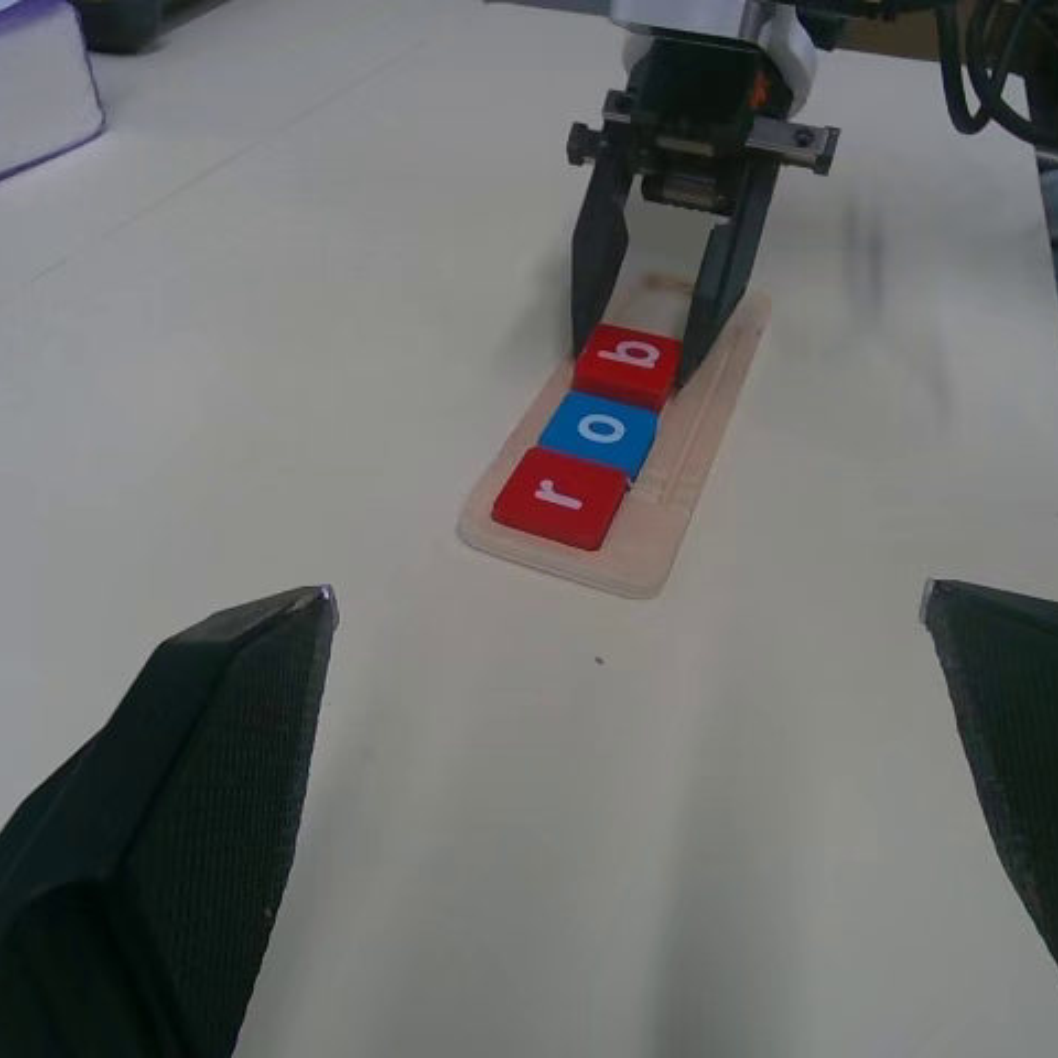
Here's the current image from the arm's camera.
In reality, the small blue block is 0.032m wide.
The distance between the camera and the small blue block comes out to 0.276m.
